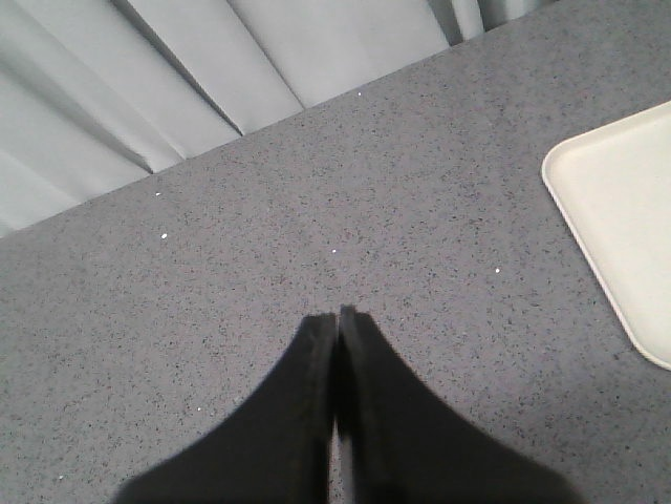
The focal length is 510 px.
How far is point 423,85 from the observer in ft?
1.935

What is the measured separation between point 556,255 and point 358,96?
0.312 meters

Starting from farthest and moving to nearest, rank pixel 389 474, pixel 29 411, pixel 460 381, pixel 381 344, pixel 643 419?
pixel 29 411 → pixel 460 381 → pixel 643 419 → pixel 381 344 → pixel 389 474

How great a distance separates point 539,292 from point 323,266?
199 millimetres

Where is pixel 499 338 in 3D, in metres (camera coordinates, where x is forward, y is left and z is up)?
(0.403, -0.127, -0.086)

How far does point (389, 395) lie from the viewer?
0.260 ft

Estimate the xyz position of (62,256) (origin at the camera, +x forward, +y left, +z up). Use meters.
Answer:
(0.672, 0.355, -0.036)

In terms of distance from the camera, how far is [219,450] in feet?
0.213

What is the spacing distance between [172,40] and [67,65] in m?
0.130

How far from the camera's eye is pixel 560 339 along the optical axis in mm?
385

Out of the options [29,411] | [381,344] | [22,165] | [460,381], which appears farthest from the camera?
[22,165]

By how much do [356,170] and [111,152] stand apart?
32.5 cm

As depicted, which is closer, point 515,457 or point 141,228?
point 515,457

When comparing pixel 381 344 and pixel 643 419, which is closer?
pixel 381 344

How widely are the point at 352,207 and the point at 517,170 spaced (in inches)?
6.43

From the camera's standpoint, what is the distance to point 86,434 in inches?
19.92

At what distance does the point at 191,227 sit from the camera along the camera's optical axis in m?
0.610

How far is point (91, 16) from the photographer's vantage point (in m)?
0.511

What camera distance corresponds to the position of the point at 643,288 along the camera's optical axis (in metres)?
0.381

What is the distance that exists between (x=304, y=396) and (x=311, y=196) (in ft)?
1.600

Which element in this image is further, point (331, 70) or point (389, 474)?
point (331, 70)

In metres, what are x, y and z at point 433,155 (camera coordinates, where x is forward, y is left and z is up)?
(0.529, -0.100, 0.075)

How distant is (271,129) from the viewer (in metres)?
0.652
